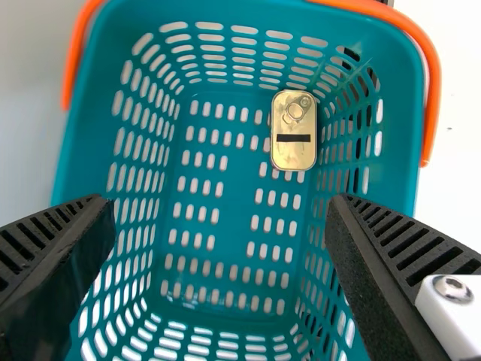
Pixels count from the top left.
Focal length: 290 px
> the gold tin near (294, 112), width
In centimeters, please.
approx. 5.2 centimeters
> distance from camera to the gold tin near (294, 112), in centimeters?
approx. 34.8 centimeters
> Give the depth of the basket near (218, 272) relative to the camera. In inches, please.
approx. 14.1 inches
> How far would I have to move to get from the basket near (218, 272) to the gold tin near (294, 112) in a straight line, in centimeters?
approx. 21.5 centimeters
